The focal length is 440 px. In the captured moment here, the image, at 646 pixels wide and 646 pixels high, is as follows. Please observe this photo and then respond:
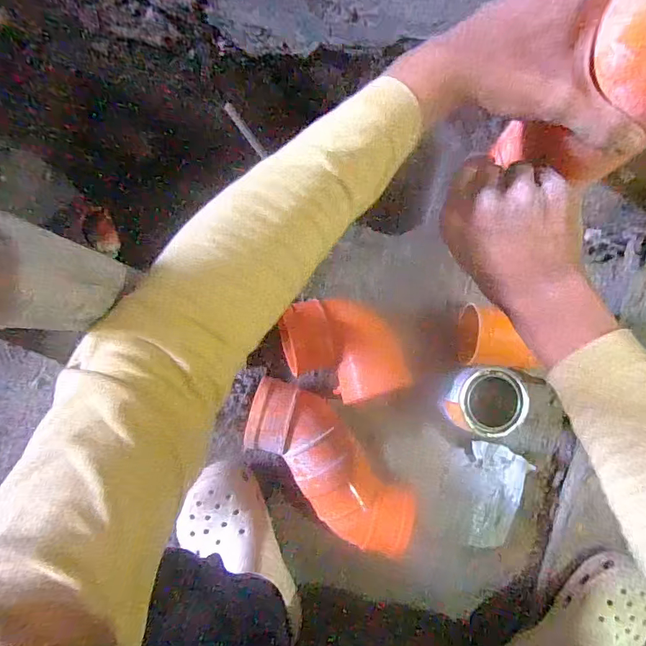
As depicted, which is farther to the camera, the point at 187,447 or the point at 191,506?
the point at 191,506

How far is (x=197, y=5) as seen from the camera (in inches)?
24.44

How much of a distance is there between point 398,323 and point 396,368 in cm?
5.9

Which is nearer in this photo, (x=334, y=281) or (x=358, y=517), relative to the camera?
(x=358, y=517)

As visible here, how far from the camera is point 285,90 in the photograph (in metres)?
0.69

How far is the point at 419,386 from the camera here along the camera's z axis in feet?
1.90

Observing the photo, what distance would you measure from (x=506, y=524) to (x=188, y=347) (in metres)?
0.52

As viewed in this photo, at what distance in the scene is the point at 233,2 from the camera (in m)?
0.60

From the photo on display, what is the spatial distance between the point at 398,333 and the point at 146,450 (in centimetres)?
40.5

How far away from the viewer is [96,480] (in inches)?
7.56

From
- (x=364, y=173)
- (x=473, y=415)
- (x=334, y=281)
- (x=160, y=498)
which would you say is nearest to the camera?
(x=160, y=498)

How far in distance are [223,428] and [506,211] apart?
437mm

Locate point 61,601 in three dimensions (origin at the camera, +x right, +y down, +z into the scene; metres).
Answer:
(-0.096, 0.104, 0.163)

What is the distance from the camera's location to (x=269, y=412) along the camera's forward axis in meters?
0.52

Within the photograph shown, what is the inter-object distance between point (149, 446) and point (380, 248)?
1.565ft

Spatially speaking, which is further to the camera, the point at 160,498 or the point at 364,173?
the point at 364,173

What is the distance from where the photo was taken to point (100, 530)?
18.1 centimetres

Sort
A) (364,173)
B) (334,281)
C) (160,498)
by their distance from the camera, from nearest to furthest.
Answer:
1. (160,498)
2. (364,173)
3. (334,281)

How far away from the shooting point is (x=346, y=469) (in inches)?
20.71

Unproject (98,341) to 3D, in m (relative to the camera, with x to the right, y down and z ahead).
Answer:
(-0.118, 0.011, 0.242)

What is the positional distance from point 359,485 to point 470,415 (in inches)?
6.21

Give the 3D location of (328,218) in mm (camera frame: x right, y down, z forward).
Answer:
(4, -61, 271)

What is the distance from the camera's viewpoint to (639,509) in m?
0.24
